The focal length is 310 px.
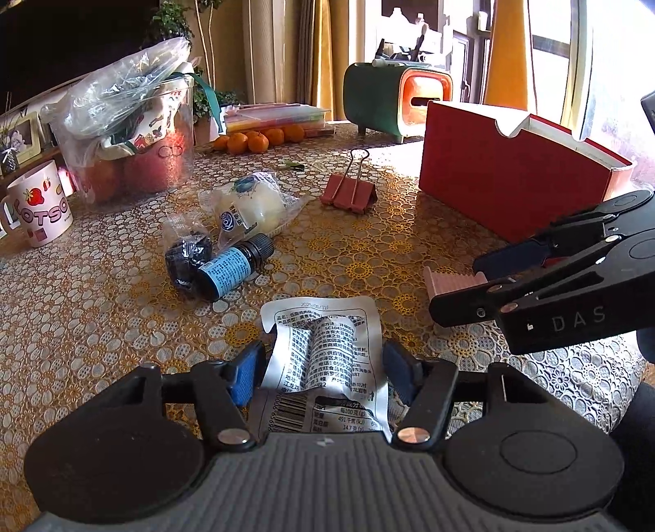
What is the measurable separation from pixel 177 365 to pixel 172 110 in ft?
1.113

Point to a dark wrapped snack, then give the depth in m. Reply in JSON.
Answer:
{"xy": [186, 254], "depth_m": 0.200}

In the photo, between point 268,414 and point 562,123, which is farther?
point 562,123

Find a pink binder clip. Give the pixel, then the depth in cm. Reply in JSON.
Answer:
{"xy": [348, 192], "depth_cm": 30.1}

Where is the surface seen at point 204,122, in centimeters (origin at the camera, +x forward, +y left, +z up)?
(142.6, 64.1, 81.0)

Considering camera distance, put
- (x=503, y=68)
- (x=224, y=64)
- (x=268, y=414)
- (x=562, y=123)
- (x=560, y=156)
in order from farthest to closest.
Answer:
(x=224, y=64) > (x=562, y=123) > (x=503, y=68) > (x=560, y=156) > (x=268, y=414)

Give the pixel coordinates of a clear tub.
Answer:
[131,135]

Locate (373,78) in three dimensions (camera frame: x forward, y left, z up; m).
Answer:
(0.458, -0.088, 0.342)

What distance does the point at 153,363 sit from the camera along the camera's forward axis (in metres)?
0.161

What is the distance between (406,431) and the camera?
6.1 centimetres

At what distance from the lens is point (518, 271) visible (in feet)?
0.576

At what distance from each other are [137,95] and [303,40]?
1469mm

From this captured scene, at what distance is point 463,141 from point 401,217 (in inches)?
4.10

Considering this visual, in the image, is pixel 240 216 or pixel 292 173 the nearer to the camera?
pixel 240 216

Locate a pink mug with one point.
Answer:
(39,209)

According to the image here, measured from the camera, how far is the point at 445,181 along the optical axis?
1.009 ft

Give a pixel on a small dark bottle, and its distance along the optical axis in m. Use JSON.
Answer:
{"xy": [229, 268], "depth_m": 0.198}

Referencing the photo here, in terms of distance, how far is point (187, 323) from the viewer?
18.7 centimetres

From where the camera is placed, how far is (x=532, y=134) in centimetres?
19.8

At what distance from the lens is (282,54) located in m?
1.375

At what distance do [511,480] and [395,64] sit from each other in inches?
22.37

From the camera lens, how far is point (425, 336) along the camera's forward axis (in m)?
0.178
